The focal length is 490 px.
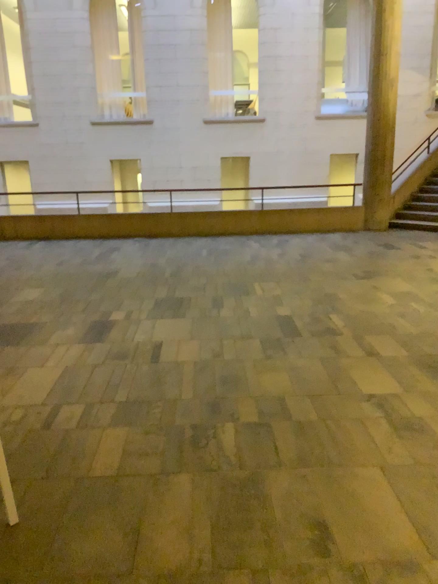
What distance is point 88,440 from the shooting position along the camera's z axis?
8.85 ft

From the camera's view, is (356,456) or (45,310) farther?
(45,310)

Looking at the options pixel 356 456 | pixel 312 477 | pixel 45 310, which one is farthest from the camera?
pixel 45 310

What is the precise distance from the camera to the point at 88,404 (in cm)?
311

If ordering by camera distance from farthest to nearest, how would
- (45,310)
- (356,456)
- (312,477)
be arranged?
(45,310)
(356,456)
(312,477)

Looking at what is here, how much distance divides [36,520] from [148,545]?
0.53 m

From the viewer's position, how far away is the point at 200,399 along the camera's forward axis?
315 cm

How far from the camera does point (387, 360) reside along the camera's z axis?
12.0 ft

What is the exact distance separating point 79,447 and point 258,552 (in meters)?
1.17

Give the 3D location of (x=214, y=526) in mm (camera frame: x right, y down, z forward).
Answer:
(-15, 1021, 2064)

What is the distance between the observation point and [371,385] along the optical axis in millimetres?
3279

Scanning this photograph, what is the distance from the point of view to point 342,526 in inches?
80.4

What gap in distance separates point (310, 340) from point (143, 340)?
4.59 feet

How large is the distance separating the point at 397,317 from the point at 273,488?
2.68 m

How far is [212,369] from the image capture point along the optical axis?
11.8 ft

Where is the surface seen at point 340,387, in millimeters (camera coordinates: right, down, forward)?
(813, 682, 3254)

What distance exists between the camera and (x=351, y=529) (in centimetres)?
203

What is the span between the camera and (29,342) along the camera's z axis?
13.5 feet

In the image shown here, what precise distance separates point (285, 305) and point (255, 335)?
2.55 feet

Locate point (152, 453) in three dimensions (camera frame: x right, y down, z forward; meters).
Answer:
(-0.34, 0.89, 2.57)

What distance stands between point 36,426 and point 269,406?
140 cm

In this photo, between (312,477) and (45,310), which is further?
(45,310)

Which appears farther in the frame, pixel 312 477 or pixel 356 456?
pixel 356 456
